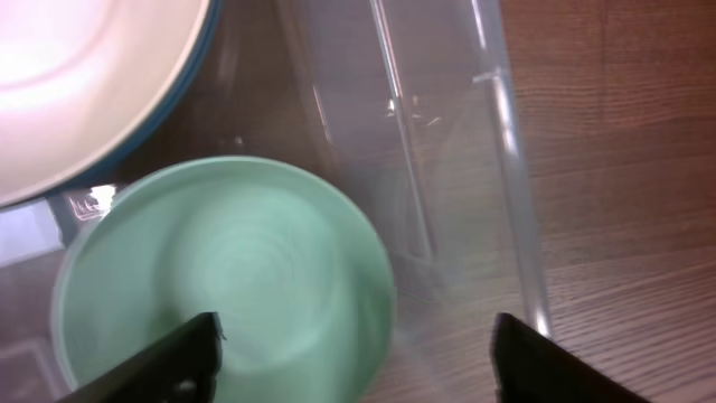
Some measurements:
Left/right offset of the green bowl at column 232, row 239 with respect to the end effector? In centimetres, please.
Left 6.1cm.
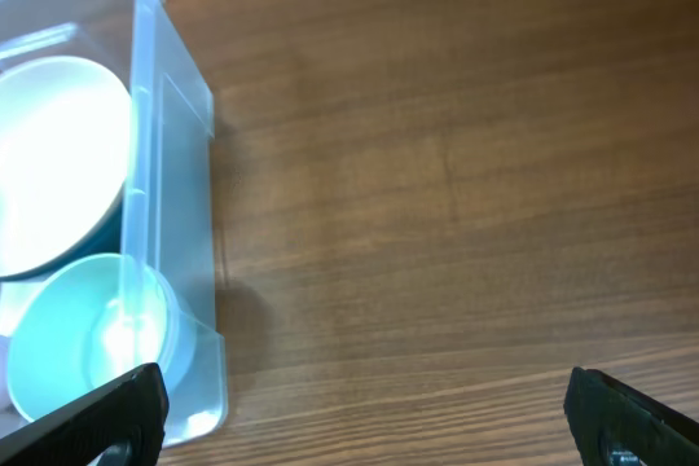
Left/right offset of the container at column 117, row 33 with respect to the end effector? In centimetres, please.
Left 23.7cm.
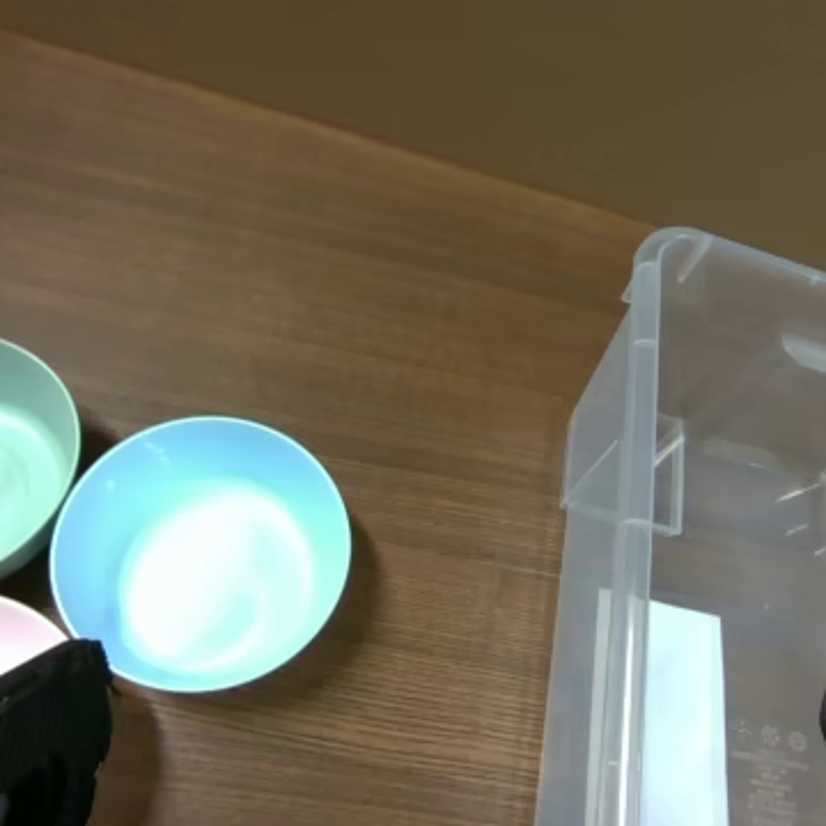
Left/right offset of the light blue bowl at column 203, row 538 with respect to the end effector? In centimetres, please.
Left 13.0cm.
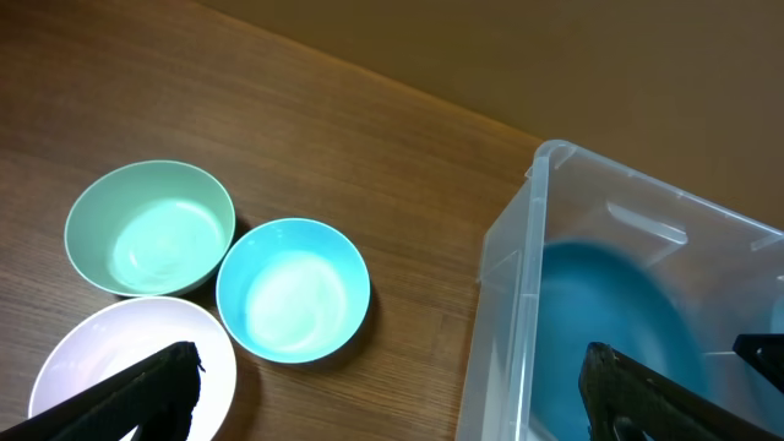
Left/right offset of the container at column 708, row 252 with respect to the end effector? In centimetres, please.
Right 31.5cm.
